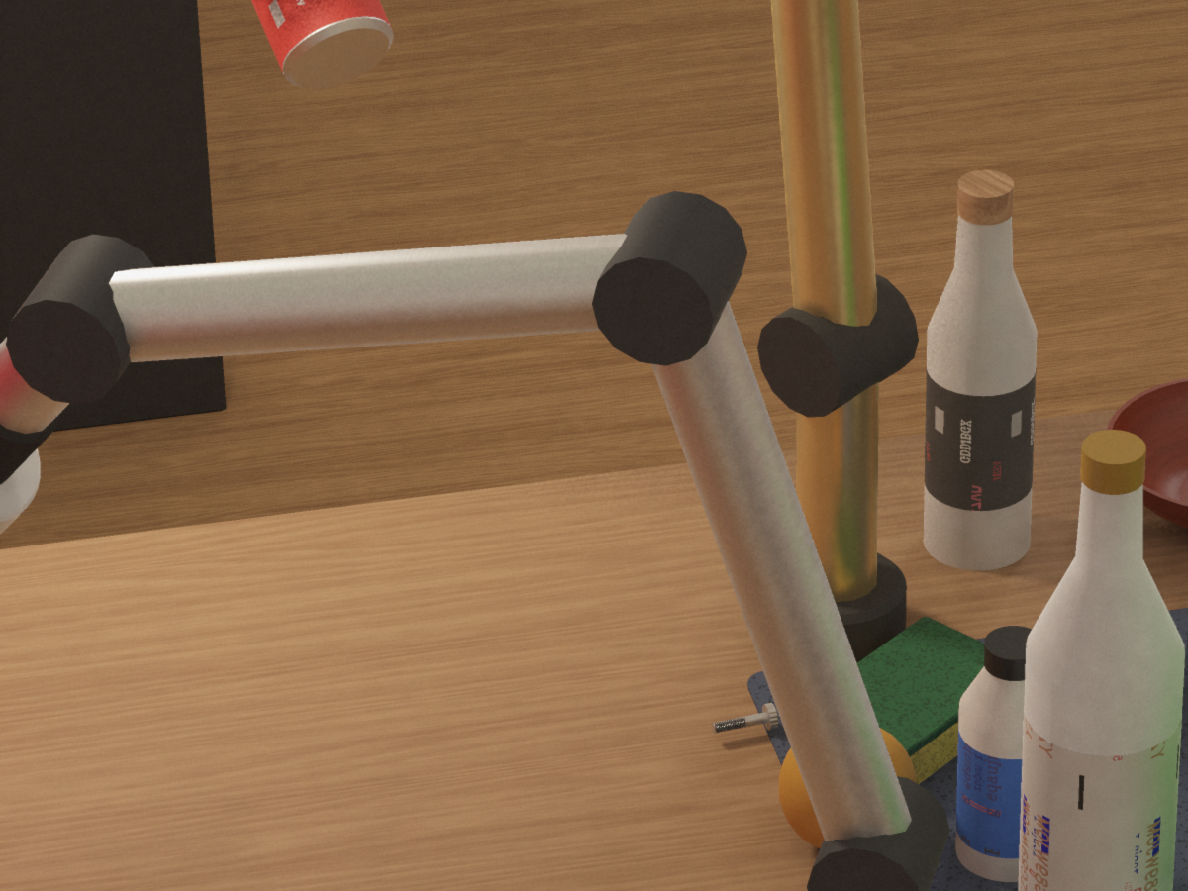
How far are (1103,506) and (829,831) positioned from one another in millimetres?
200

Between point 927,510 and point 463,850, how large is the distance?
371 mm

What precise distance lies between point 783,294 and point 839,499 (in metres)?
1.635

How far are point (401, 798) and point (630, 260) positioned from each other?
51.1 cm

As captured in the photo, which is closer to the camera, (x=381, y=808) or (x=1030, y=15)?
(x=381, y=808)

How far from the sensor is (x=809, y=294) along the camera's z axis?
262.2 cm

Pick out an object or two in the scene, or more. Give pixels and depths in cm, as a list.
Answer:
- bottle (980, 392): 274.3 cm

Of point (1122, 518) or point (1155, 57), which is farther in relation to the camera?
point (1155, 57)

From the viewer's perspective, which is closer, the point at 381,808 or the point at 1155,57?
the point at 381,808

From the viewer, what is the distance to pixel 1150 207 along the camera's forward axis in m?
4.422

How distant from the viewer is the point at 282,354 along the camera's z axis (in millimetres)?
4244

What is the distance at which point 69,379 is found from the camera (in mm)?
2304

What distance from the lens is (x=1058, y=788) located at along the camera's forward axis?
2.424 m

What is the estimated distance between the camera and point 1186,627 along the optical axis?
275.4 centimetres

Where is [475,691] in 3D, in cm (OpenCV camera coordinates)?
(-6.4, 13.3, 271.9)

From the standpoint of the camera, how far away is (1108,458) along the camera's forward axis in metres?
2.346

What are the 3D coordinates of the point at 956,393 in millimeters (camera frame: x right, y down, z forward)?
(198, -28, 2747)

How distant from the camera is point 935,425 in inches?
109.10
